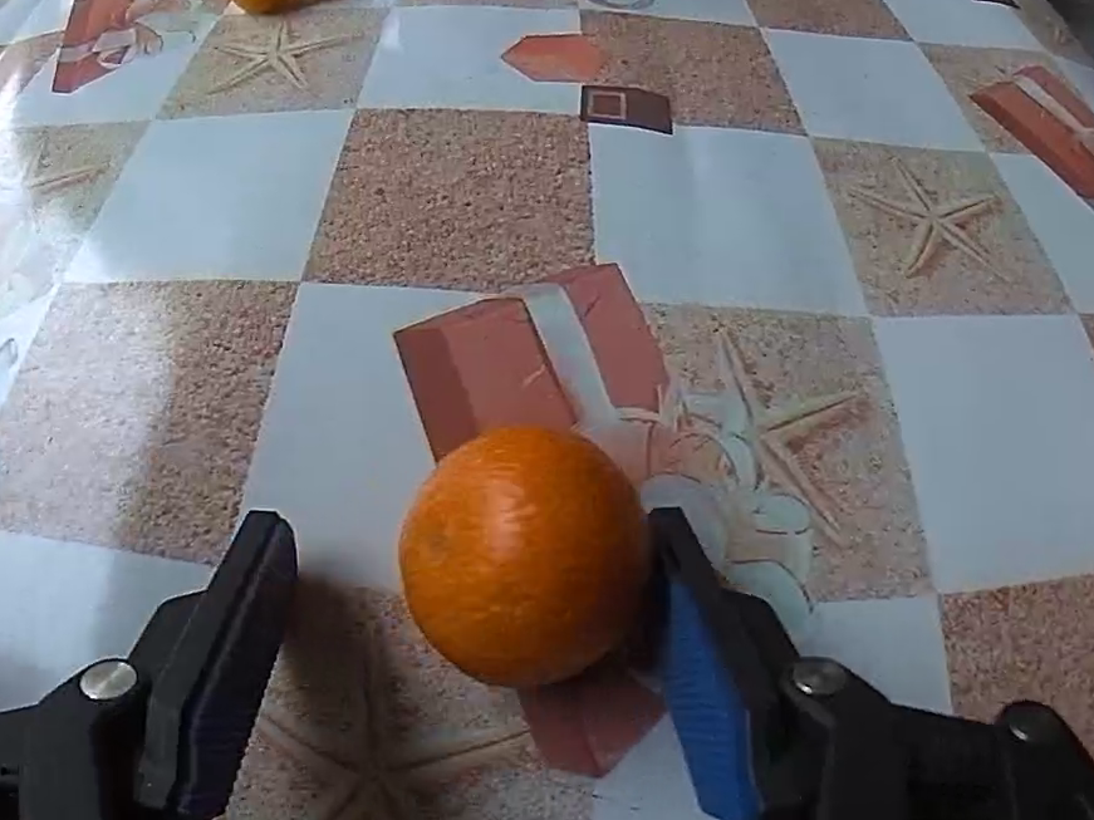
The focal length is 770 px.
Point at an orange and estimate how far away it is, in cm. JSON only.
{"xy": [525, 535], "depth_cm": 9.3}
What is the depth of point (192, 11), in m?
0.255
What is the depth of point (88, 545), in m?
0.126
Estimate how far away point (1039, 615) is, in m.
0.107
